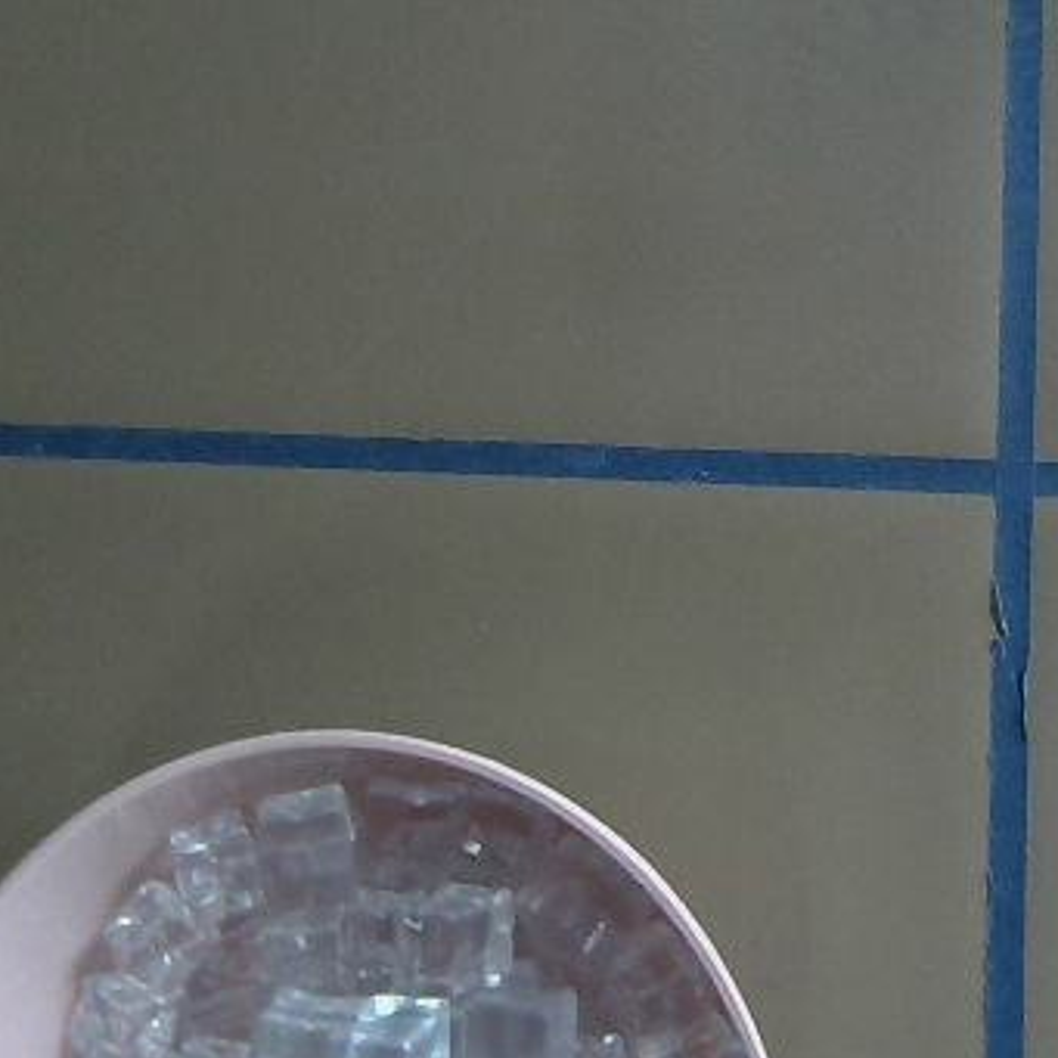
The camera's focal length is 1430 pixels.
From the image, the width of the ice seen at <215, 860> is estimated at 2.1 cm.
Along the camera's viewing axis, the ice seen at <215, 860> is 35.7 cm out.
